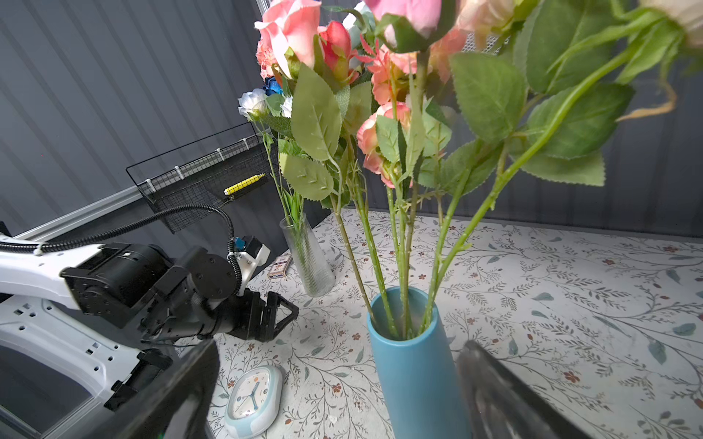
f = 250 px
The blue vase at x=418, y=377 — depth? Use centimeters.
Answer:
It's about 22.7 centimeters away.
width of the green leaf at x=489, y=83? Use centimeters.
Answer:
It's about 3.7 centimeters across.
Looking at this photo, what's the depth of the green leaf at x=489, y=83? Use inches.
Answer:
Around 5.0 inches.
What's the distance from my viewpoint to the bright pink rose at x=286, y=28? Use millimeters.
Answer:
The depth is 187 millimeters.
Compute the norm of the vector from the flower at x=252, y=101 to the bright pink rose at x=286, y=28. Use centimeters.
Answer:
About 42.8 centimeters.
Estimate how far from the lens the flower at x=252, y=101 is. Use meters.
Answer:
I'd estimate 0.569 meters.
